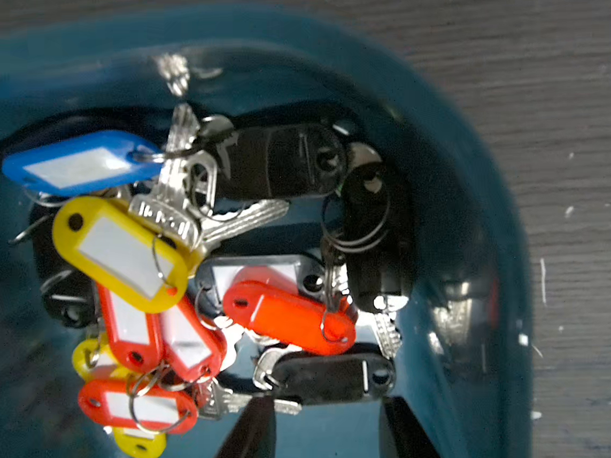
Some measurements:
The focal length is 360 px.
> I'm curious how wide the yellow-tagged key at (100,239) is.
2.3 centimeters
> What would you say the width of the blue tag is?
1.6 centimeters
> Can you measure the yellow-tagged key at (100,239) to the blue tag at (86,163)?
2.3 centimeters
> Along the viewing direction, how far away is the yellow-tagged key at (100,239)?
11.4 centimeters
